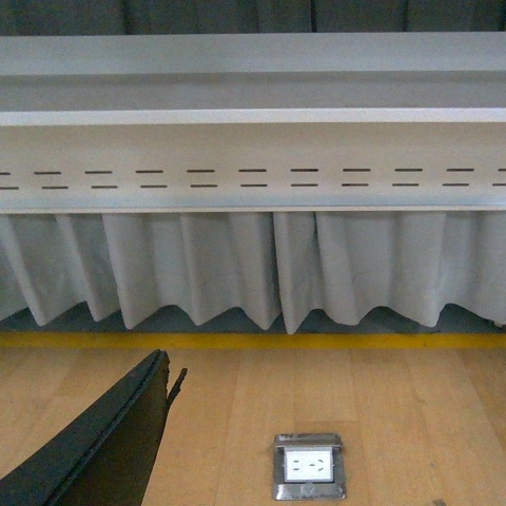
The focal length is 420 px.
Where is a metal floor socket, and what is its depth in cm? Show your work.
Pixel: (314, 482)
Edges: (274, 466), (343, 466)
Span in the image = 343 − 274 = 69 px
True span ≈ 11.3 cm
Distance from the camera = focal length × true span / span in the image = 420 × 11.3 / 69 = 68.8 cm
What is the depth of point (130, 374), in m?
0.088
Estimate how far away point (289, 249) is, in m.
0.832
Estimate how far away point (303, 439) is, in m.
0.731
